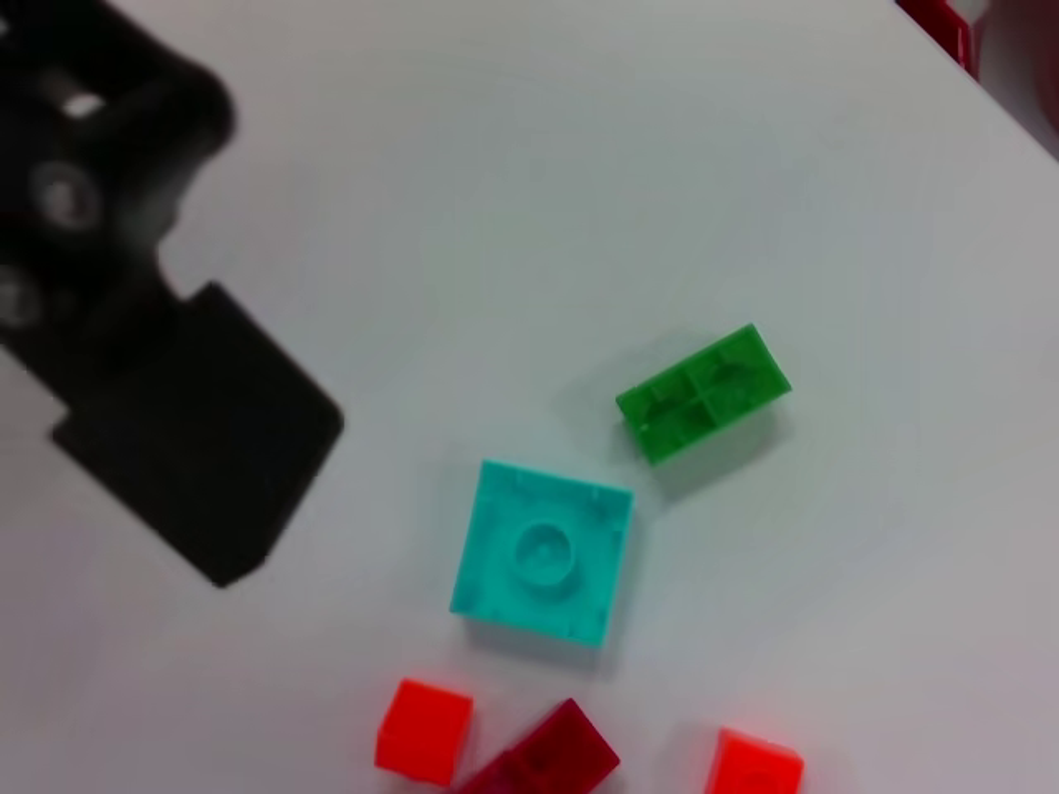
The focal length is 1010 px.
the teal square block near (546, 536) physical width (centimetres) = 3.1
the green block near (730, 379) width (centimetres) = 1.5
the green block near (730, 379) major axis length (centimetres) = 3.2
